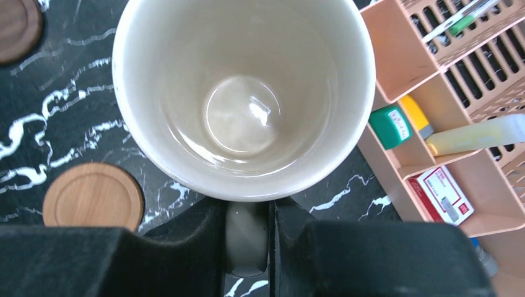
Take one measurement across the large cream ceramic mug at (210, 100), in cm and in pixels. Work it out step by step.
Real span ~ 8.9 cm
Opposite edges: (117, 100), (372, 100)
Span in the image = 372 - 117 = 255 px
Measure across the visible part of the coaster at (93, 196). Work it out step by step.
Real span ~ 9.0 cm
Opposite edges: (46, 192), (143, 198)
Span in the image = sqrt((143 - 46)**2 + (198 - 192)**2) = 97 px
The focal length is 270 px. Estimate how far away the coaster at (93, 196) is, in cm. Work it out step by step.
Depth = focal length * real span / span in the image = 270 * 9.0 / 97 = 25.1 cm
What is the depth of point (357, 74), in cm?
10.3
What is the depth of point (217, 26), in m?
0.12
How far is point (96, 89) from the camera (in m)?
0.28
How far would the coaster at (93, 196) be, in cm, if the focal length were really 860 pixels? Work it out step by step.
Depth = focal length * real span / span in the image = 860 * 9.0 / 97 = 79.8 cm
